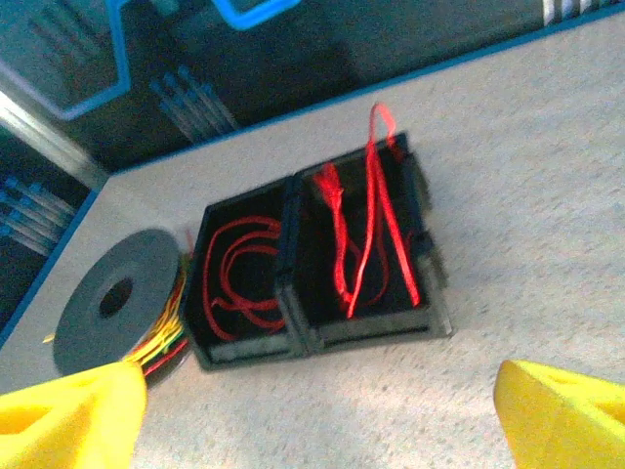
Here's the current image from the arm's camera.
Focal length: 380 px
(1) If the photo were flipped vertically, which side would the black round spool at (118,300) be on, right or left?
Solution: left
(2) To keep clear of the black round spool, which way should the gripper head, left or right, from the camera's view?
Solution: right
